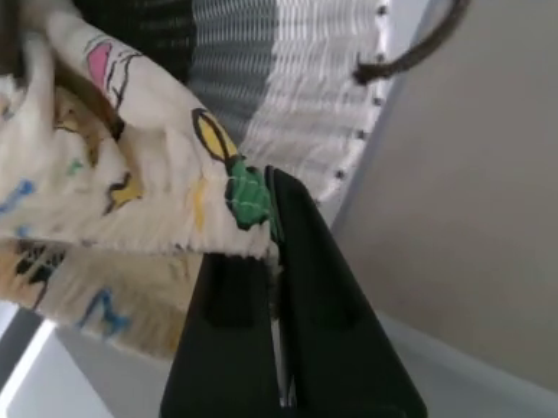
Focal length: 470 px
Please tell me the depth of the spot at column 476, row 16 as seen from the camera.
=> Around 43.8 inches.
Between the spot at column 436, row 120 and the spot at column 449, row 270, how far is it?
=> Around 13.4 inches.
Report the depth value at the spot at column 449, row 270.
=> Around 36.4 inches.
